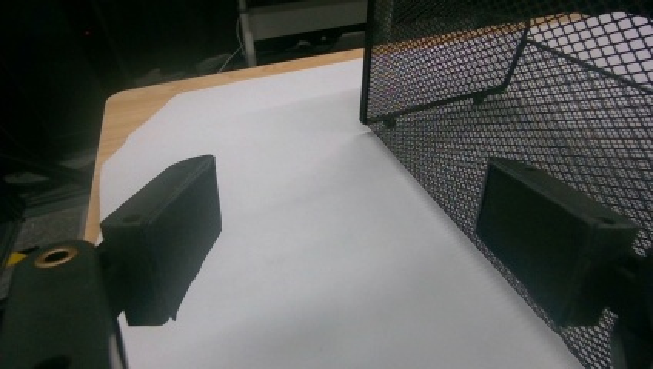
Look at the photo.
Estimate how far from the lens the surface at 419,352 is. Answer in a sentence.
The depth is 16.7cm.
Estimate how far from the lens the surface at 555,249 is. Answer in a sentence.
The depth is 7.7cm.
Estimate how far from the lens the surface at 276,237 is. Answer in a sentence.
The depth is 22.3cm.
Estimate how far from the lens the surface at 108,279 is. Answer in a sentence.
The depth is 6.8cm.
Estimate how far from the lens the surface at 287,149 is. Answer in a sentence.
The depth is 29.5cm.
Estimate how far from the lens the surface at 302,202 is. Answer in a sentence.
The depth is 24.7cm.
